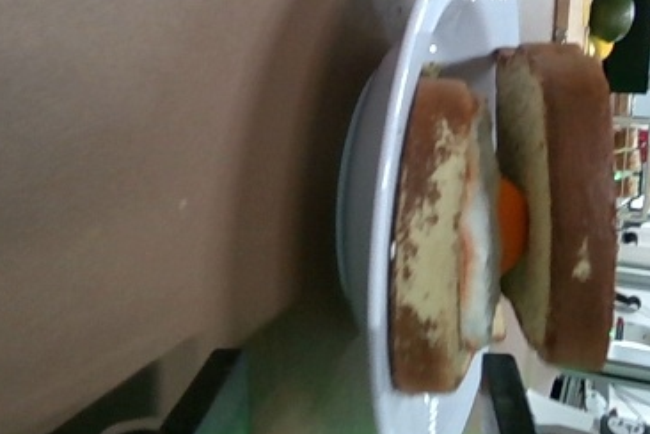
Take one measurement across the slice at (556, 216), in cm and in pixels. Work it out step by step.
Actual size ~ 10.3 cm
Endpoints: (552, 43), (561, 365)
Size in pixels = sqrt((561 - 552)**2 + (365 - 43)**2) = 322 px
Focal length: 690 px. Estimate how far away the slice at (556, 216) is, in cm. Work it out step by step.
Depth = focal length * actual size / size in pixels = 690 * 10.3 / 322 = 22.1 cm
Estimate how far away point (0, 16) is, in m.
0.106
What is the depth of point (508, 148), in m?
0.253
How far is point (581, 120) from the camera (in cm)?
20.1
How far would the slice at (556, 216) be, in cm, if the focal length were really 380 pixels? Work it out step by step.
Depth = focal length * actual size / size in pixels = 380 * 10.3 / 322 = 12.2 cm
